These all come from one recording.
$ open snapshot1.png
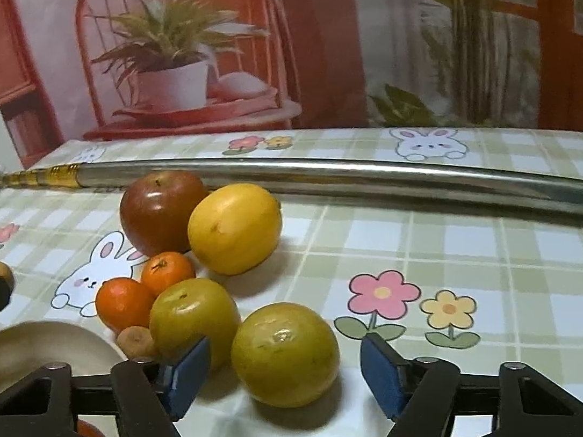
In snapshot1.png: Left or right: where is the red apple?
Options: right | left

left

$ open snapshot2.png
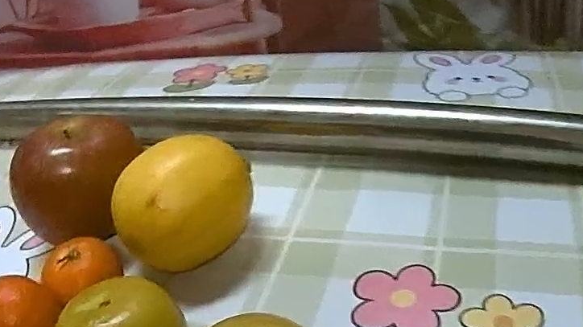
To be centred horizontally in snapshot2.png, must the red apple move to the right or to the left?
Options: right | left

right

